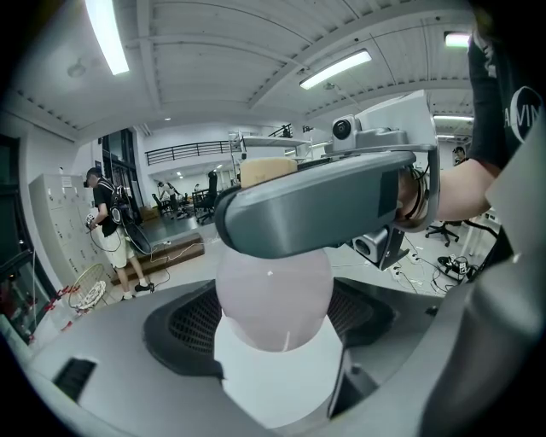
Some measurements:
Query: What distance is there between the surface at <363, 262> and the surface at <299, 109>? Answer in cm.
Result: 402.0 centimetres
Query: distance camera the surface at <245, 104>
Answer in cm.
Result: 246.6 centimetres
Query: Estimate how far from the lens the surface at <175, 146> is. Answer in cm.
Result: 571.9 centimetres
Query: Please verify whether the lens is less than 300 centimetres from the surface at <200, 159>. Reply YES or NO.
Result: NO
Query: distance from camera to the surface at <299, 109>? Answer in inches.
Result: 118.9 inches
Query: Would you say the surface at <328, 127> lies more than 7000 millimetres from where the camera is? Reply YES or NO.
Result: NO
